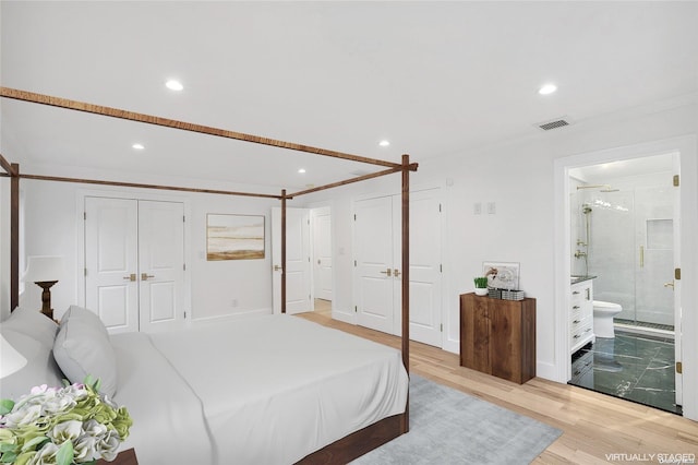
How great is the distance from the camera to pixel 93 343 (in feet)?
5.29

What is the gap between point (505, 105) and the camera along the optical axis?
2.61 m

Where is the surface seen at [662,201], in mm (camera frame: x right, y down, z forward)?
(4781, -474, 5172)

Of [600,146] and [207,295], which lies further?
[207,295]

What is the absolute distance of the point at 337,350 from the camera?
236 cm

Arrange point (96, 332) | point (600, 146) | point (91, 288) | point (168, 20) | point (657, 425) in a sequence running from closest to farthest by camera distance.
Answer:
point (168, 20) < point (96, 332) < point (657, 425) < point (600, 146) < point (91, 288)

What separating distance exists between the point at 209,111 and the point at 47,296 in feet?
7.37

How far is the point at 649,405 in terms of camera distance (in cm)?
273

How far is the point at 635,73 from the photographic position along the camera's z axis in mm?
2145

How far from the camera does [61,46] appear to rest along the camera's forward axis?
176cm

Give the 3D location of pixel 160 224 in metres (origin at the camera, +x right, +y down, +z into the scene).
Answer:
(-2.83, -0.12, 5.10)

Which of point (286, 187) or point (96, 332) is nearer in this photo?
point (96, 332)

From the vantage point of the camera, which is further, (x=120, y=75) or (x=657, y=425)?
(x=657, y=425)

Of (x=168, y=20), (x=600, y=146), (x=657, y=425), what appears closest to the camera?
(x=168, y=20)

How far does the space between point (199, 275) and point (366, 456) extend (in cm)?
428

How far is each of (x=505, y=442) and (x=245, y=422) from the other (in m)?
1.76

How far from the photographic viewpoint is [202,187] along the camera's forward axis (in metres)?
5.52

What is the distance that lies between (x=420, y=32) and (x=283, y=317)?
8.86 ft

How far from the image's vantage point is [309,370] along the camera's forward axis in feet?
6.51

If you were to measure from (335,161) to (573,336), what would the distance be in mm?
3521

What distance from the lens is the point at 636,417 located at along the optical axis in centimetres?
255

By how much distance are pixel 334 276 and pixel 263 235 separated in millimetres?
1491

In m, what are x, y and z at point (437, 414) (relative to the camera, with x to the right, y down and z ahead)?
(0.69, 1.41, 2.63)
